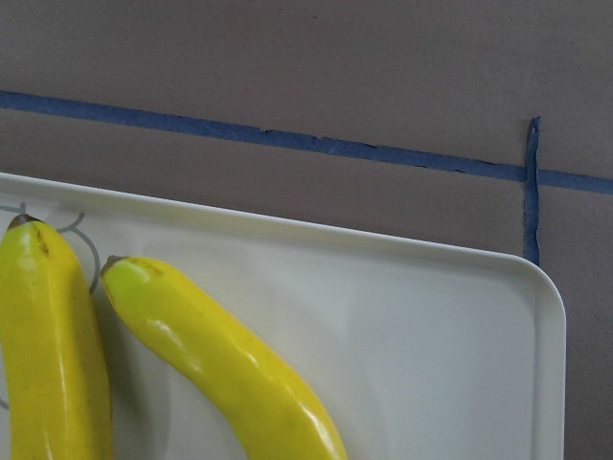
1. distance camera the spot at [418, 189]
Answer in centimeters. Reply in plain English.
The range from the camera to the spot at [418, 189] is 26.1 cm.
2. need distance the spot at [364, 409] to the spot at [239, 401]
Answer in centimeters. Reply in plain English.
The 3D distance between the spot at [364, 409] and the spot at [239, 401] comes to 7.5 cm.
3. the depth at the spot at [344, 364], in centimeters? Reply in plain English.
The spot at [344, 364] lies at roughly 23.6 cm from the camera.
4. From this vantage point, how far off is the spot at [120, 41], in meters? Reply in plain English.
The spot at [120, 41] lies at roughly 0.253 m from the camera.
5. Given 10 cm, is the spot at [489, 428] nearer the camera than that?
no
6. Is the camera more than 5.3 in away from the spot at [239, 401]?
yes
